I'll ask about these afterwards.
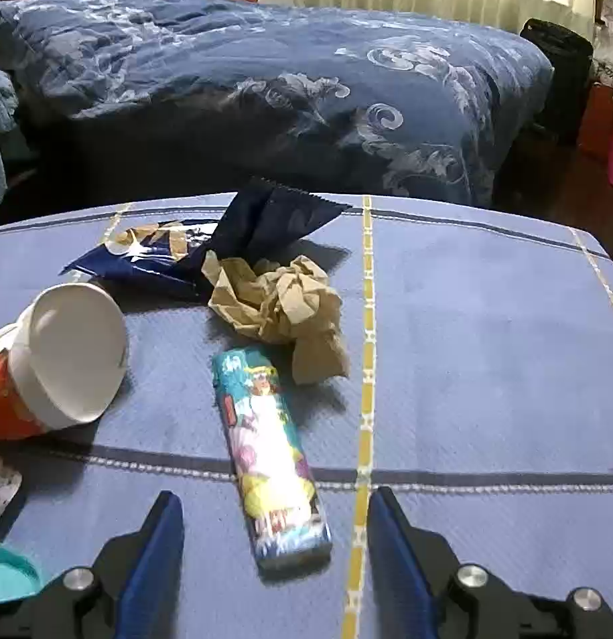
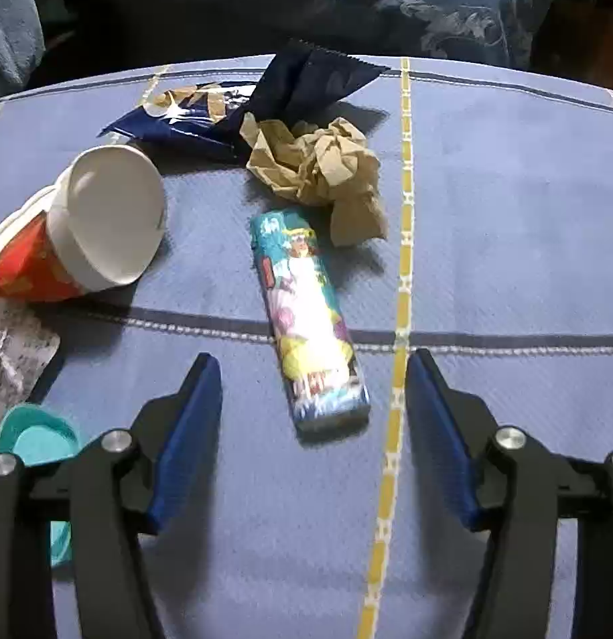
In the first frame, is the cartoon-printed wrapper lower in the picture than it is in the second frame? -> Yes.
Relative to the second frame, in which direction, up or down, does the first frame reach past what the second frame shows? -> Up.
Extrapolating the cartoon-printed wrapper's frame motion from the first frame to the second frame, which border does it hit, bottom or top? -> Top.
